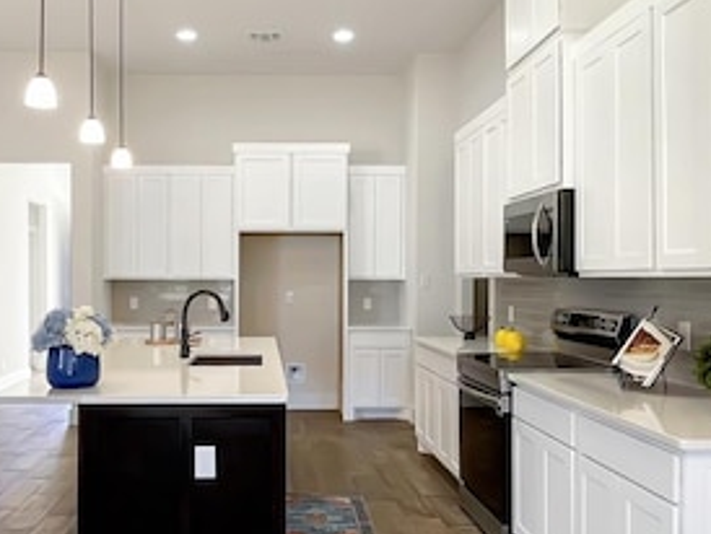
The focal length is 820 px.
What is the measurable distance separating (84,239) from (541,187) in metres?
4.58

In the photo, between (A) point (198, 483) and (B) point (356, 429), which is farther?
(B) point (356, 429)

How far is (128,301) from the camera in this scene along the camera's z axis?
806 cm

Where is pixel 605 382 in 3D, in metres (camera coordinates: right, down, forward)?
(1.07, 0.52, 3.66)

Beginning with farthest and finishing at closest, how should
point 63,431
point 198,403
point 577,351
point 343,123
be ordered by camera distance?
point 343,123
point 63,431
point 577,351
point 198,403

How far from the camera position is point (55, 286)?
1210cm

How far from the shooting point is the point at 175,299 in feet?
26.5

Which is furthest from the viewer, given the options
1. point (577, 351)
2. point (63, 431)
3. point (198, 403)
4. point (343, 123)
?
point (343, 123)

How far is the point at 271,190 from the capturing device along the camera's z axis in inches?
308

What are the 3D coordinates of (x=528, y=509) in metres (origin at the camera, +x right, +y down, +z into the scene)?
(0.77, 1.11, 3.71)

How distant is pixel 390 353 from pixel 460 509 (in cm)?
323

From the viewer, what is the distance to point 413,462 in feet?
20.0

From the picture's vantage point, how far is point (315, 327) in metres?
8.50

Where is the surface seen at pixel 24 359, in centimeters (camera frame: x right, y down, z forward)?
(-460, 128, 1087)

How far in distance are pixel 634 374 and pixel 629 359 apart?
0.27ft

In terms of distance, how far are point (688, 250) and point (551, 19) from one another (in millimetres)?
1821

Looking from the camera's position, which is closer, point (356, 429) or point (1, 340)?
point (356, 429)

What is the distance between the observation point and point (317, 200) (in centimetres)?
786

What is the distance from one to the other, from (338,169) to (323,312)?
60.6 inches

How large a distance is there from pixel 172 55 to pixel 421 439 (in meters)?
4.12

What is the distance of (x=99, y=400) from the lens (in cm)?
297

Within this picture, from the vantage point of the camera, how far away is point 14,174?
10.1 m

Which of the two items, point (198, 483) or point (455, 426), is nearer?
point (198, 483)
